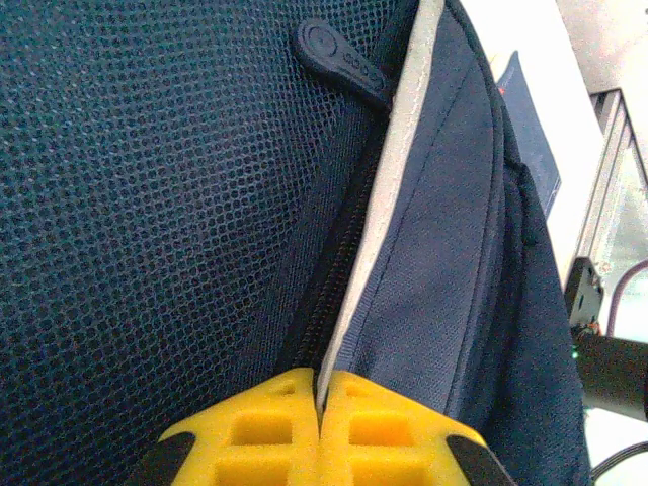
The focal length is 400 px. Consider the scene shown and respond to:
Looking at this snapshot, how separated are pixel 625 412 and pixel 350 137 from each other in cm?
33.9

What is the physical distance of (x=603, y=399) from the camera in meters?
0.319

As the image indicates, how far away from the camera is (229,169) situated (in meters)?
0.106

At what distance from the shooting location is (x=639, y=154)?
505 millimetres

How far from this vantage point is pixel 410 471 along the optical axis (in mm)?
59

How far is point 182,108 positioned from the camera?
9.9 centimetres

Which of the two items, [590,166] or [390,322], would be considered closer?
[390,322]

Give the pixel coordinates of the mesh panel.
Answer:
(152,223)

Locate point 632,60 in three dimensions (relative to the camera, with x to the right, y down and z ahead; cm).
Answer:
(33.1, -19.5, 41.4)

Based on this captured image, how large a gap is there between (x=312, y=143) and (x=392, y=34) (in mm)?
55

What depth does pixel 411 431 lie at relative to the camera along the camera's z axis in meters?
0.067

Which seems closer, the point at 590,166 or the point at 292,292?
the point at 292,292

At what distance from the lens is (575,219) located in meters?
0.377

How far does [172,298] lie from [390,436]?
59 mm

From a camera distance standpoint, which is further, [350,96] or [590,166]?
[590,166]

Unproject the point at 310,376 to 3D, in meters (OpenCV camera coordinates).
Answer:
(-0.002, 0.028, 0.086)

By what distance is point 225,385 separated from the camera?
0.350 feet

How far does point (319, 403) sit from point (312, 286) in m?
0.045
